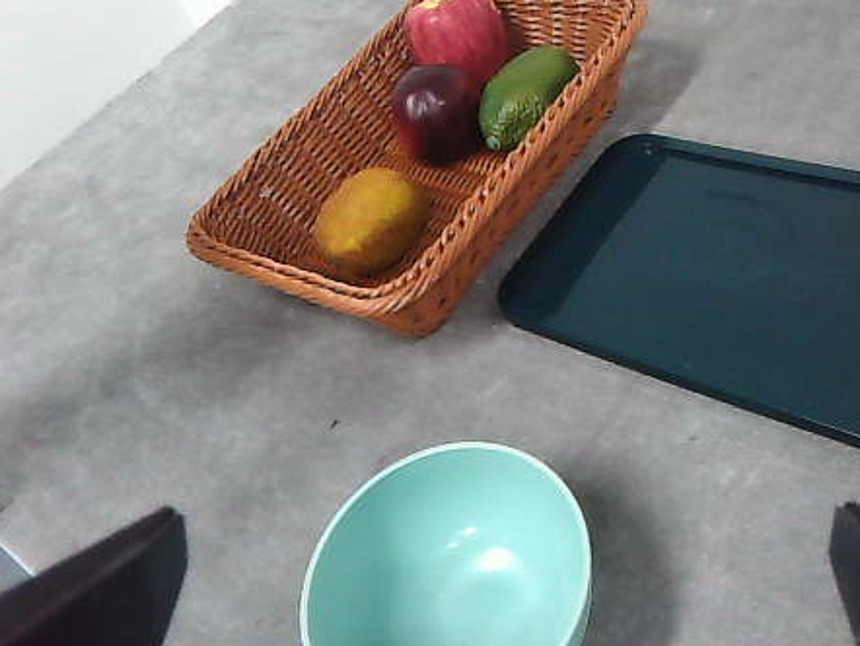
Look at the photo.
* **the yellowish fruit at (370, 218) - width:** 70mm
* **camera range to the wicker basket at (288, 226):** 579mm
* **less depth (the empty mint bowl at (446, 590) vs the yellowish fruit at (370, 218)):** The empty mint bowl
